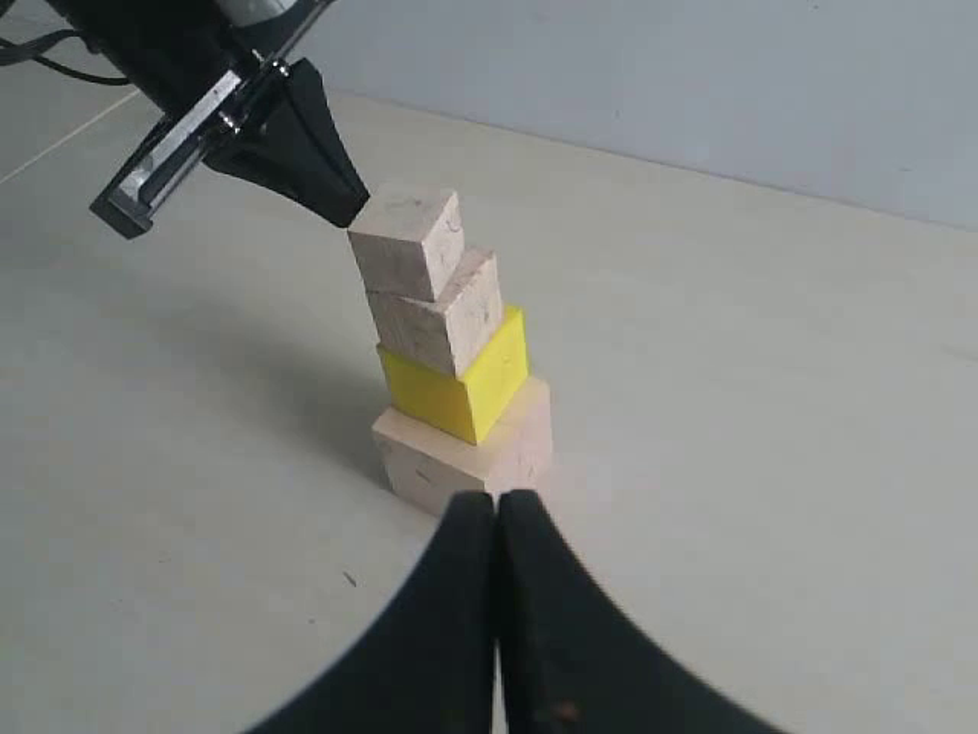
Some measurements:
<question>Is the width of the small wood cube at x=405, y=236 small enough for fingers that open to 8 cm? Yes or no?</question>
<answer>Yes</answer>
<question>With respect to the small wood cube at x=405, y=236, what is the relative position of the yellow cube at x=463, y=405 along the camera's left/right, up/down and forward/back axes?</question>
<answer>Right: 2.4 cm; down: 8.3 cm; forward: 7.3 cm</answer>
